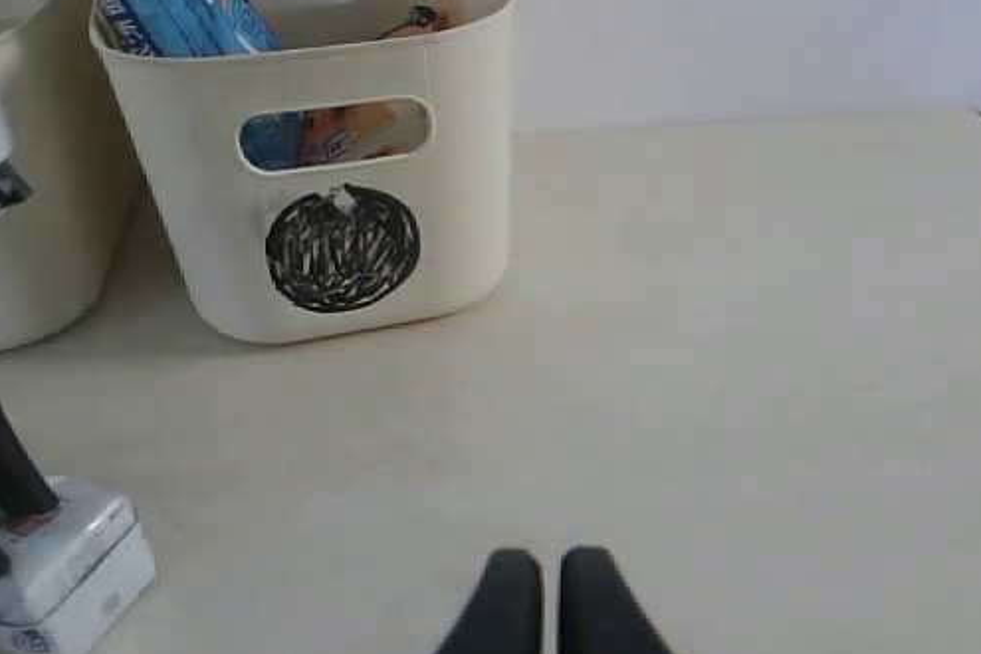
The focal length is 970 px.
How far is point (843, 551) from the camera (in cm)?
35.8
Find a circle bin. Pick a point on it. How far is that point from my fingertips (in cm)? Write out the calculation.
Where the fingertips would meet: pixel (559, 614), depth ≈ 12.0 cm
Circle bin: pixel (405, 228), depth ≈ 44.2 cm
Forward = object depth − fingertip depth = 44.2 − 12.0 = 32.2 cm
Right of the fingertips ≈ -7.1 cm
Down from the fingertips ≈ -8.9 cm
Total distance = √(forward² + right² + down²) = √(32.2² + (-7.1)² + (-8.9)²) = 34.2 cm
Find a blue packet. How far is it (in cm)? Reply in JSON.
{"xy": [167, 0], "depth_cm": 41.8}
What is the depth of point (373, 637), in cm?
33.2
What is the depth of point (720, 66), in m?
0.650
